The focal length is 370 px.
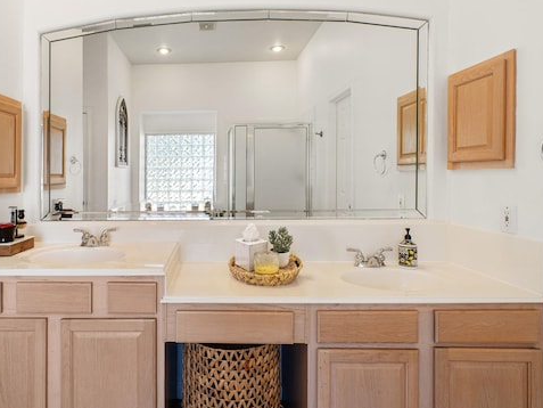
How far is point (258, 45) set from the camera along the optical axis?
191cm

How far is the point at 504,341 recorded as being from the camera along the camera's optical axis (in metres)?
1.38

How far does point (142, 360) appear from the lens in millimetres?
1409

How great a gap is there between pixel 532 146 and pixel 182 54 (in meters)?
1.62

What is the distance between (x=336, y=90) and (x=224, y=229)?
917 millimetres

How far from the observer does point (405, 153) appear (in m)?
1.94

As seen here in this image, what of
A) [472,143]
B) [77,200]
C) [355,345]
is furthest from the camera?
[77,200]

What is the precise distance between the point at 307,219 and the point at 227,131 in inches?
24.4

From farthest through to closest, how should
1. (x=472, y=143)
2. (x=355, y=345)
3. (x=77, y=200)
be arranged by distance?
(x=77, y=200) > (x=472, y=143) > (x=355, y=345)

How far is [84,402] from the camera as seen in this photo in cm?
141

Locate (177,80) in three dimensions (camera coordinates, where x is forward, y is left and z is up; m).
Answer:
(1.93, 0.50, 0.65)

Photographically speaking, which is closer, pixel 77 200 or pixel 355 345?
pixel 355 345

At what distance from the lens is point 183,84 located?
1.93m

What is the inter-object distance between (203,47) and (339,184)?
1007 millimetres

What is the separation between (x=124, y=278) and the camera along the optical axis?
1.42 metres

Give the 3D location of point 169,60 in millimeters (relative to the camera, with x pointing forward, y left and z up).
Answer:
(1916, 536, 747)

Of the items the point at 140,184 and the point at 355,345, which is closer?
the point at 355,345

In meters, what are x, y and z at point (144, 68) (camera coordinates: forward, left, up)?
(1.92, 0.67, 0.71)

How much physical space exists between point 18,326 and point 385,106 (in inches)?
75.4

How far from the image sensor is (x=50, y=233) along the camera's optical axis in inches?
75.5

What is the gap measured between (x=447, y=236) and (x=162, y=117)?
1.59 m

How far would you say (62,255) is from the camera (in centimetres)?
179
